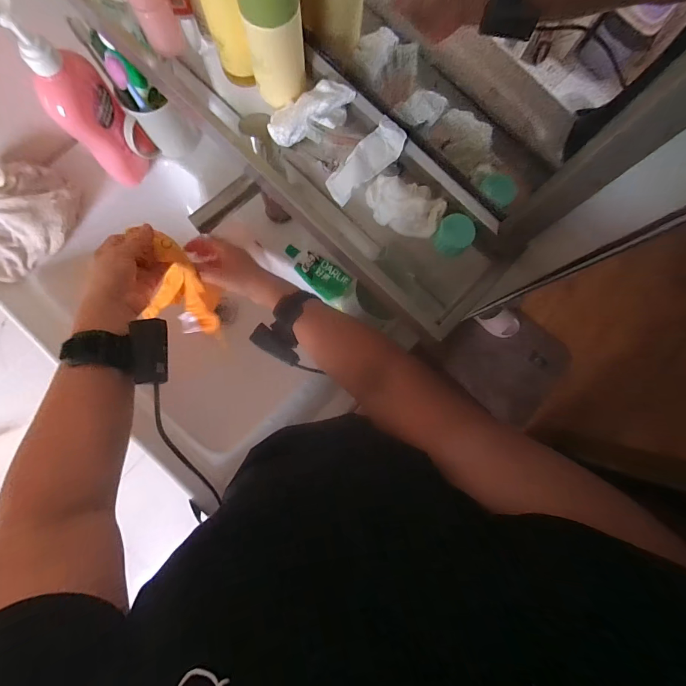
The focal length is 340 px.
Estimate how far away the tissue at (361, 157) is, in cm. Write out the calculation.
Edges: (331, 196), (401, 128)
Real span ≈ 8.4 cm
Apparent span = sqrt((401 - 331)^2 + (196 - 128)^2) = 98 px
Distance from the camera = focal length * real span / apparent span = 340 * 8.4 / 98 = 29.1 cm
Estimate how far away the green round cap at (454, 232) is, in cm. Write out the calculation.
Edges: (432, 236), (475, 236)
Real span ≈ 3.7 cm
Apparent span = 475 - 432 = 43 px
Distance from the camera = focal length * real span / apparent span = 340 * 3.7 / 43 = 29.3 cm
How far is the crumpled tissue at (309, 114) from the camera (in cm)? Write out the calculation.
Edges: (274, 141), (351, 88)
Real span ≈ 8.3 cm
Apparent span = sqrt((351 - 274)^2 + (141 - 88)^2) = 93 px
Distance from the camera = focal length * real span / apparent span = 340 * 8.3 / 93 = 30.3 cm
